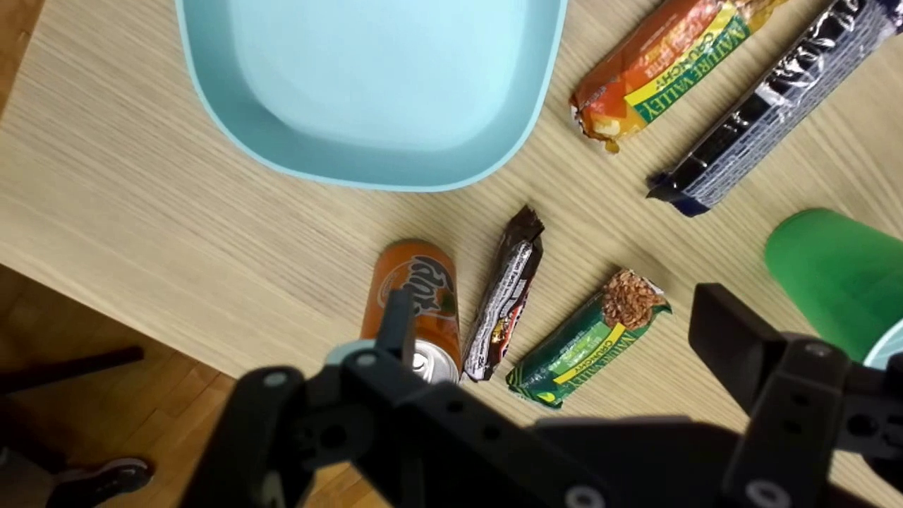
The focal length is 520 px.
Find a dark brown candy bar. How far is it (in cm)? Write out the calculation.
Location: (503, 303)
Edges: (486, 288), (526, 302)
Apparent size = √((526 - 486)² + (302 - 288)²) = 42 px
Actual size ≈ 2.9 cm
Distance = focal length · actual size / apparent size = 520 · 2.9 / 42 = 35.9 cm
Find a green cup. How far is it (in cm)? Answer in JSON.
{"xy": [837, 275], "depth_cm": 30.3}
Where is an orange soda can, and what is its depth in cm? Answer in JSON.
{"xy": [405, 279], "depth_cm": 30.7}
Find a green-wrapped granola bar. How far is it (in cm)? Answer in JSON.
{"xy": [590, 350], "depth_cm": 36.2}
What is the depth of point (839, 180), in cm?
32.9
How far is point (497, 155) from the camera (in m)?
0.291
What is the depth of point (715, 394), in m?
0.418
